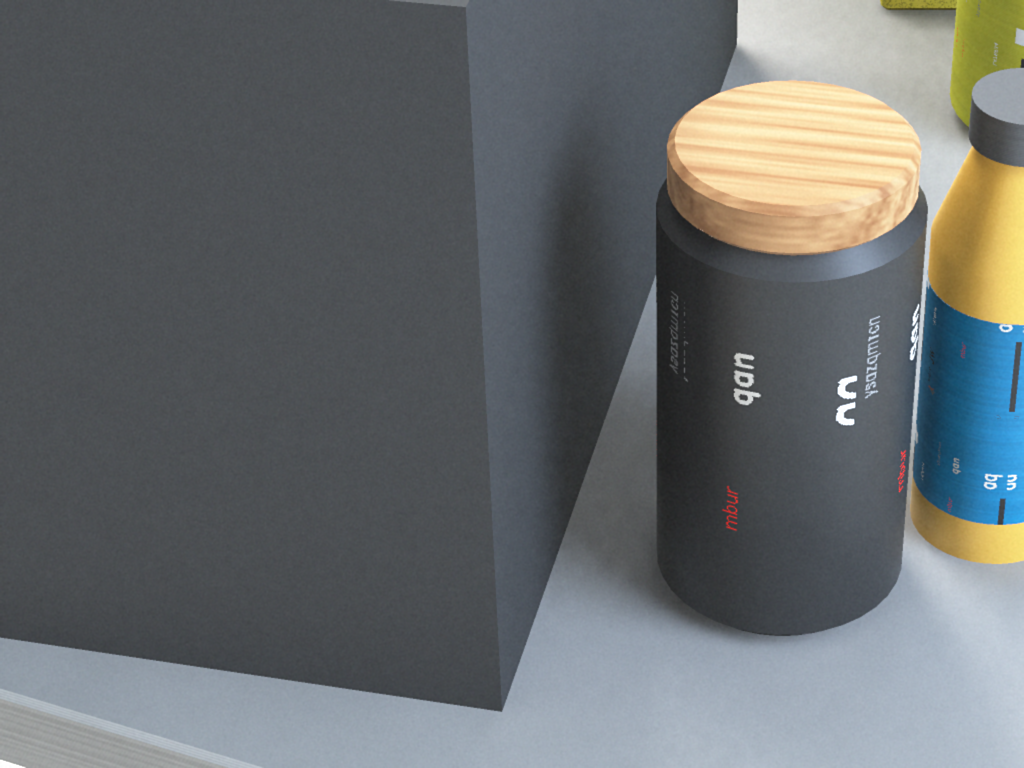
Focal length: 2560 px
Give me the range from the camera to the jar @ (786, 354). Use centimetres. No need to be exact. Leave out the unit. Answer: 66
depth from camera for the surface at (996, 518)
Use centimetres. No need to be exact. Leave out the unit. Answer: 74
what depth is the surface at (983, 127) at
Use centimetres. No need to be exact. Leave out the unit. Answer: 68
how far between the surface at (591, 254) and the jar @ (786, 354)
Use centimetres. No need to be exact. Leave out the unit. Answer: 11
depth from camera for the surface at (328, 519)
Use centimetres. No need to be exact. Leave out the unit. Answer: 68
What's the distance to the surface at (843, 107) from the camera position in centimetres? No need to be exact. Leave out the unit. Answer: 68
Quick one: how much further out is the surface at (591, 254) than the surface at (431, 454) in centimetres? No need to be exact. Leave out the unit. Answer: 10
